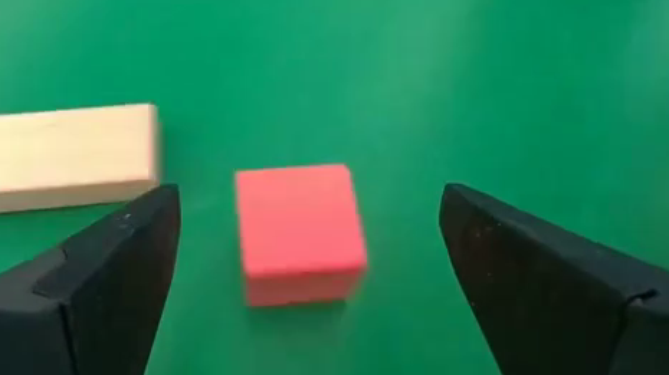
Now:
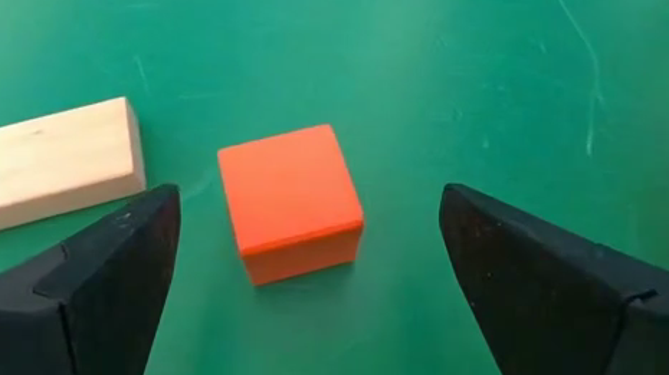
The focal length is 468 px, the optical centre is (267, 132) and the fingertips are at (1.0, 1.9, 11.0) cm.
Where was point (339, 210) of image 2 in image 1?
[344, 247]
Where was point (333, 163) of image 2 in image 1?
[344, 202]
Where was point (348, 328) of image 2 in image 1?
[341, 360]
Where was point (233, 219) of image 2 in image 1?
[243, 241]
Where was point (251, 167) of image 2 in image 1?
[266, 194]
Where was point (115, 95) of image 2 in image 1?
[139, 100]
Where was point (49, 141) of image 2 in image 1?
[74, 135]
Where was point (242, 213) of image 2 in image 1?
[252, 237]
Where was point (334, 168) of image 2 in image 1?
[344, 208]
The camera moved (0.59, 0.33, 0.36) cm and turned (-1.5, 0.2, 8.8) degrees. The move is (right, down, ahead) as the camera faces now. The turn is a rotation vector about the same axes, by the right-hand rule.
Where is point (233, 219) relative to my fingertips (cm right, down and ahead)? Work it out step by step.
Match in image 1: (243, 241)
Lens distortion: small
Without the rotation = (243, 241) rotated by (1.5, -0.2, -8.8) degrees = (257, 231)
Shift in x = 257 − 233 = 24 px
Pixels from centre = 257 − 267 = -10 px
Depth = (focal length × move right − pixels from centre × move ahead) ÷ shift = (468 × 0.59 − (-10) × 0.36) ÷ 24 = (276.12 − (-3.6)) ÷ 24 = 279.72 ÷ 24 = 11.7 cm
Right of the camera = (x − centre x) × depth ÷ focal length = (233 − 267) × 11.7 ÷ 468 = -0.8 cm
Down from the camera = (y − centre y) × depth ÷ focal length = (219 − 132) × 11.7 ÷ 468 = 2.2 cm
Offset = (right, down, depth) − fingertips = (-0.8, 2.2, 11.7) − (1.0, 1.9, 11.0) = (-1.8, 0.3, 0.7) cm
Is that point where the fingertips would close? maybe
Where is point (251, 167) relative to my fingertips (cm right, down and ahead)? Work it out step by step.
Match in image 1: (266, 194)
Lens distortion: small
Without the rotation = (266, 194) rotated by (1.5, -0.2, -8.8) degrees = (273, 181)
Shift in x = 273 − 251 = 22 px
Pixels from centre = 273 − 267 = 6 px
Depth = (focal length × move right − pixels from centre × move ahead) ÷ shift = (468 × 0.59 − 6 × 0.36) ÷ 22 = (276.12 − 2.16) ÷ 22 = 273.96 ÷ 22 = 12.5 cm
Right of the camera = (x − centre x) × depth ÷ focal length = (251 − 267) × 12.5 ÷ 468 = -0.4 cm
Down from the camera = (y − centre y) × depth ÷ focal length = (167 − 132) × 12.5 ÷ 468 = 0.9 cm
Offset = (right, down, depth) − fingertips = (-0.4, 0.9, 12.5) − (1.0, 1.9, 11.0) = (-1.4, -1.0, 1.5) cm
Is that point where the fingertips would close? no
